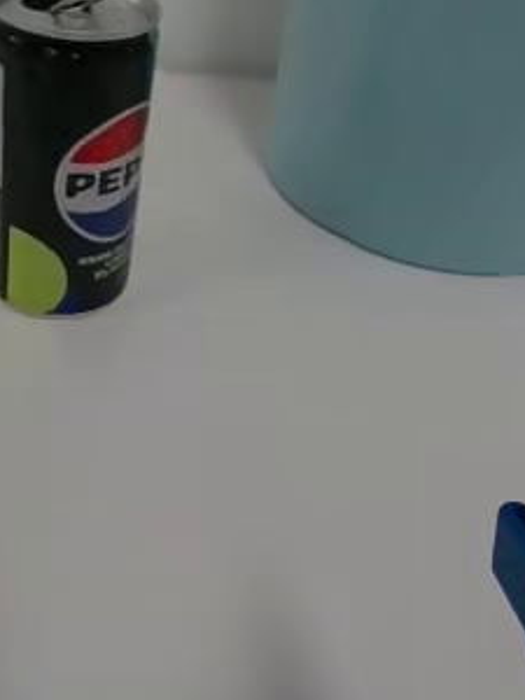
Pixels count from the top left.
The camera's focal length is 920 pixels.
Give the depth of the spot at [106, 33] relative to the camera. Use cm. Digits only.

25.2

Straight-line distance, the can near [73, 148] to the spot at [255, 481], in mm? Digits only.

111

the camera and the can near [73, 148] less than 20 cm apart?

No.

